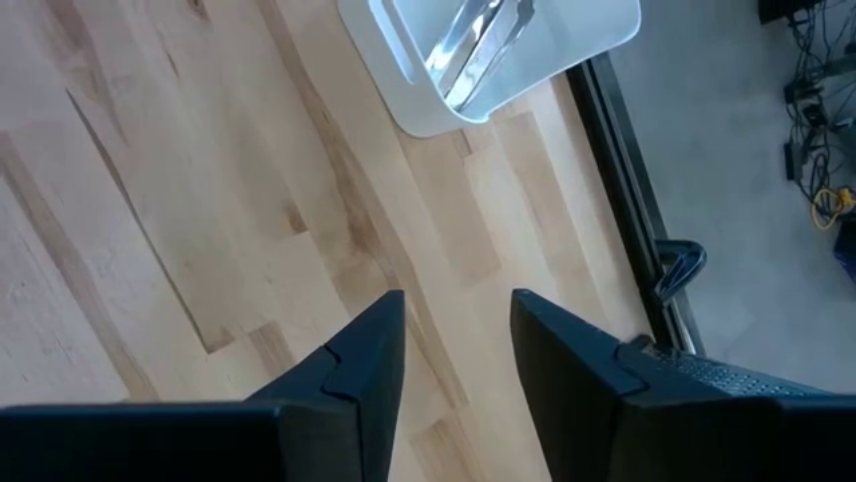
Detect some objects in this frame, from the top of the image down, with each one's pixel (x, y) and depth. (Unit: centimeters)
white plastic bin: [395, 39], 25.8 cm
black cable bundle: [809, 131], 227.4 cm
yellow cable: [845, 197], 243.7 cm

